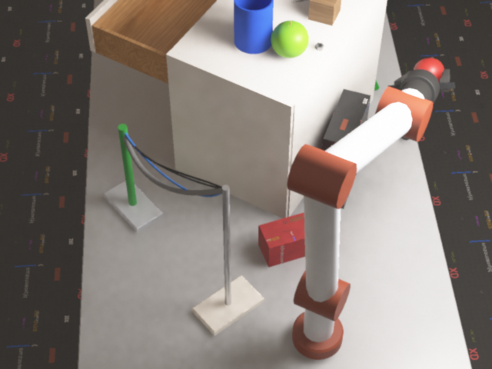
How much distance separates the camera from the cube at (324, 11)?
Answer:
2.03 m
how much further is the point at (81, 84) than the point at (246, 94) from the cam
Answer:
1.45 m
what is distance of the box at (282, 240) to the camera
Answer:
2.06 m
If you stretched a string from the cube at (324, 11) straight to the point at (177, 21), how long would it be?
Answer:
0.37 m
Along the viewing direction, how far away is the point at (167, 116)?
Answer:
2.38 m
